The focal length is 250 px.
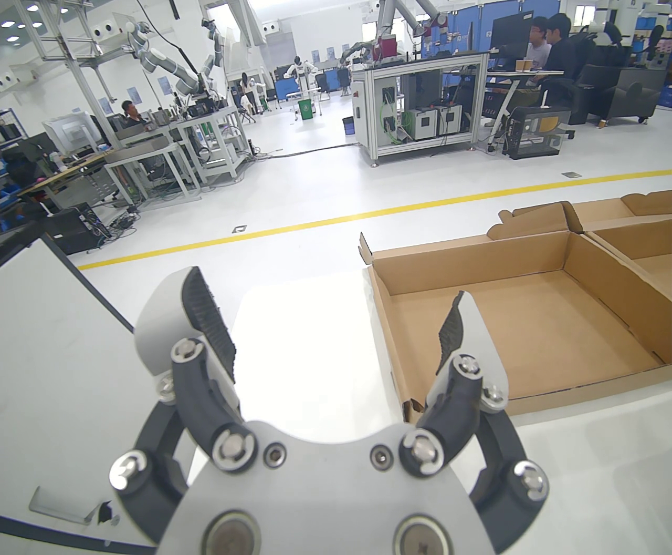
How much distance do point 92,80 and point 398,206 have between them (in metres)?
4.609

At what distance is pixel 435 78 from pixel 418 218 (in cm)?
228.1

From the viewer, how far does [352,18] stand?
14.872 ft

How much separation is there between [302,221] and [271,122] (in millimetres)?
4771

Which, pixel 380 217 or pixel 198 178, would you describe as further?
pixel 198 178

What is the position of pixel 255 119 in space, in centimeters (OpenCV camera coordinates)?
(-171.4, -384.3, 584.9)

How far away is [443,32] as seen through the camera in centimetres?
253.3

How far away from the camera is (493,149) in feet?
8.954

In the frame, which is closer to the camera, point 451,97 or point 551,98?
point 551,98

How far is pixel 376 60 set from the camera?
2.528 metres

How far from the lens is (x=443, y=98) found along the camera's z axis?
316.1 centimetres

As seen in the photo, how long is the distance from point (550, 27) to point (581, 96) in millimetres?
942

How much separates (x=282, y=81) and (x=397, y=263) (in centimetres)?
717.4

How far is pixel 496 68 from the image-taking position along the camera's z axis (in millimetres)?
2411

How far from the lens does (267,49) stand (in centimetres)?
518.3

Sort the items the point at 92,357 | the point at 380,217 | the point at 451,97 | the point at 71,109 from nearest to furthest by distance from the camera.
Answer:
the point at 92,357 → the point at 380,217 → the point at 451,97 → the point at 71,109

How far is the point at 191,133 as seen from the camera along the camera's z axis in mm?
3385

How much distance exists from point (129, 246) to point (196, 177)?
1.446 meters

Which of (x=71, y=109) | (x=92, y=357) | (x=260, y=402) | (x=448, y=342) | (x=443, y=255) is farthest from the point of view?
(x=71, y=109)

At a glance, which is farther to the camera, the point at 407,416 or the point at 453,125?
the point at 453,125

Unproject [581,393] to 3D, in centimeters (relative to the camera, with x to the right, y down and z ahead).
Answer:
(24.6, 10.9, 22.4)

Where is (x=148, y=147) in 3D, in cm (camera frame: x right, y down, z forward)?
(-219.2, -163.4, 294.6)

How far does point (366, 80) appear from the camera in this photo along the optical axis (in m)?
2.437
